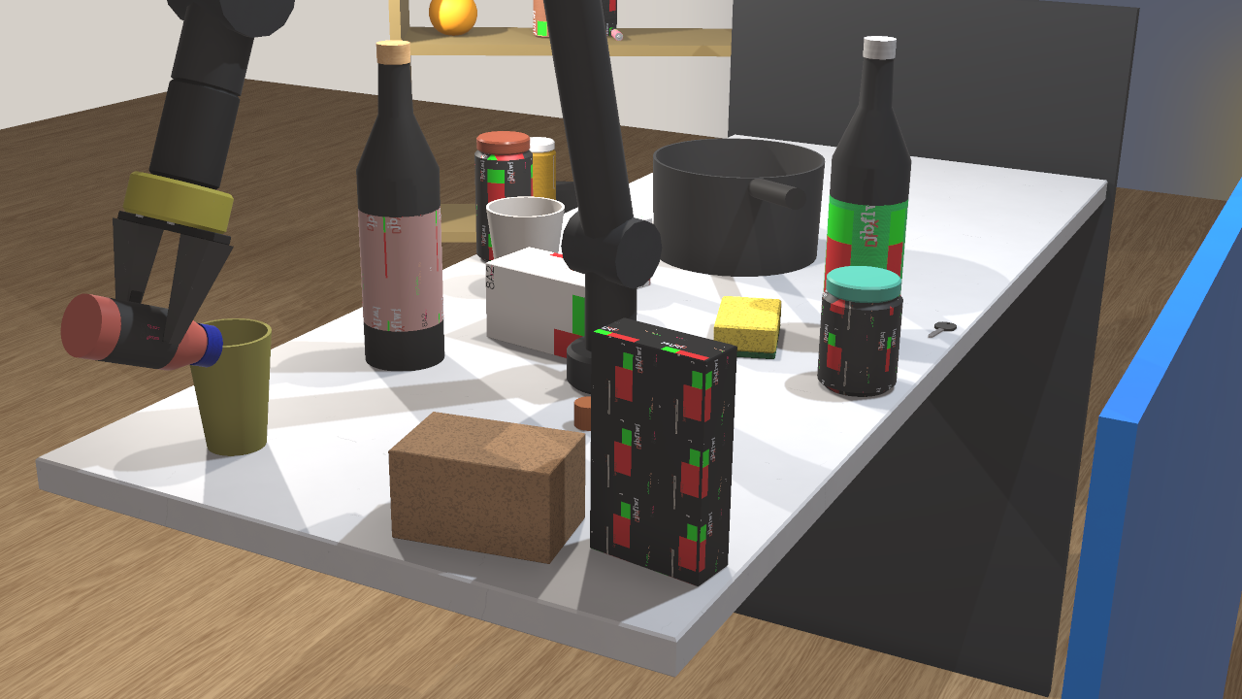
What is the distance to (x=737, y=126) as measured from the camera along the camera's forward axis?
7.912ft

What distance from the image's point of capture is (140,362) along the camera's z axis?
102.2 centimetres

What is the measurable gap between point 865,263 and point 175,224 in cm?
69.0

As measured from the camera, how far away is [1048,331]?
2277 millimetres

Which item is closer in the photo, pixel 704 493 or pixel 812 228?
pixel 704 493

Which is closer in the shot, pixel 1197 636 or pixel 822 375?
pixel 822 375

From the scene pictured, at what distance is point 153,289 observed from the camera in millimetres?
4351

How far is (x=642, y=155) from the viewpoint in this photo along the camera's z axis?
5.990 meters

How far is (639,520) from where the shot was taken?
3.515ft

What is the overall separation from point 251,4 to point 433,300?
0.457 meters

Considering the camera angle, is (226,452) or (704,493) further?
(226,452)

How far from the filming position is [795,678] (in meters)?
2.507

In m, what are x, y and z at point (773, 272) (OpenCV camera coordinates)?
(0.174, -0.088, 1.729)

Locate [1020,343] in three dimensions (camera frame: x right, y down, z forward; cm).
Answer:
(60.4, -1.0, 230.3)

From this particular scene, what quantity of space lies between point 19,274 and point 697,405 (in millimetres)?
3913

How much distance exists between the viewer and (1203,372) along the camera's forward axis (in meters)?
1.082

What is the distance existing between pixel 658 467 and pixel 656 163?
762 millimetres
